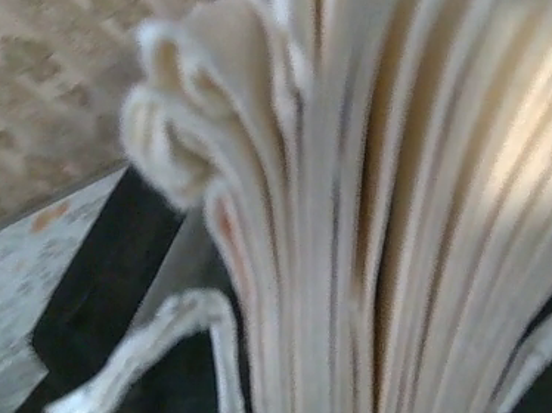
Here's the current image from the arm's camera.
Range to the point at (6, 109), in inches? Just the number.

29.9

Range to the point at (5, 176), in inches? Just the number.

33.8

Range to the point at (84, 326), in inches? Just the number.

18.2

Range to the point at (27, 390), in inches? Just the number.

24.9

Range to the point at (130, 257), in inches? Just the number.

17.1

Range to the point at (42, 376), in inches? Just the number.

24.8

